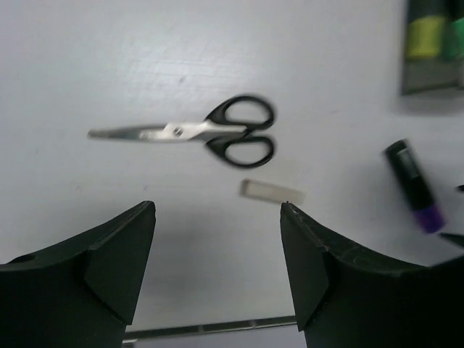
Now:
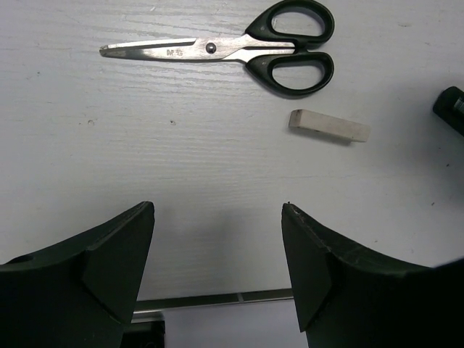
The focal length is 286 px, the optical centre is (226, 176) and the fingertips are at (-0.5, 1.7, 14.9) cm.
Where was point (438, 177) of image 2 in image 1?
[367, 227]
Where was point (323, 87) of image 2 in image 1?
[268, 161]
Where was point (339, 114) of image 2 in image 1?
[281, 182]
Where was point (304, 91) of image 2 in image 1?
[252, 165]
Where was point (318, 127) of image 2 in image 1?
[263, 193]
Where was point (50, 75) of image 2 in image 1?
[46, 150]
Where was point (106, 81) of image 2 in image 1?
[92, 157]
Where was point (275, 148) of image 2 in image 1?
[230, 208]
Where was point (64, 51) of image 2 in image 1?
[58, 134]
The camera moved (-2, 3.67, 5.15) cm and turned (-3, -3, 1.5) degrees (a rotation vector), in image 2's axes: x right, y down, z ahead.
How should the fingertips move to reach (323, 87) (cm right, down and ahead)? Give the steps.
In image 1: (268, 161)
Lens distortion: small
Corrected for the turn = (268, 161) rotated by (3, 3, -1.5) degrees = (283, 144)
Parallax in y = 144 - 87 = 57 px
Pixels from centre = 144 - 176 = -32 px
Depth = (focal length * move down - pixels from centre * move ahead) / parallax = (286 * 3.67 - (-32) * 5.15) / 57 = (1049.62 - (-164.8)) / 57 = 1214.42 / 57 = 21.3 cm
Right of the camera = (x - centre x) * depth / focal length = (323 - 226) * 21.3 / 286 = 7.2 cm
Down from the camera = (y - centre y) * depth / focal length = (87 - 176) * 21.3 / 286 = -6.6 cm
Offset = (right, down, depth) - fingertips = (7.2, -6.6, 21.3) - (-0.5, 1.7, 14.9) = (7.7, -8.3, 6.4) cm
If I closed now, would that point be between the fingertips? no
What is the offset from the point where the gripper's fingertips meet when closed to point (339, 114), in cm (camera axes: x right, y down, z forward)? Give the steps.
In image 1: (281, 182)
Lens distortion: small
Corrected for the turn = (281, 182) rotated by (3, 3, -1.5) degrees = (297, 165)
Parallax in y = 165 - 114 = 51 px
Pixels from centre = 165 - 176 = -11 px
Depth = (focal length * move down - pixels from centre * move ahead) / parallax = (286 * 3.67 - (-11) * 5.15) / 51 = (1049.62 - (-56.65)) / 51 = 1106.27 / 51 = 21.7 cm
Right of the camera = (x - centre x) * depth / focal length = (339 - 226) * 21.7 / 286 = 8.6 cm
Down from the camera = (y - centre y) * depth / focal length = (114 - 176) * 21.7 / 286 = -4.7 cm
Offset = (right, down, depth) - fingertips = (8.6, -4.7, 21.7) - (-0.5, 1.7, 14.9) = (9.1, -6.4, 6.8) cm
If I closed now, would that point be between the fingertips? no
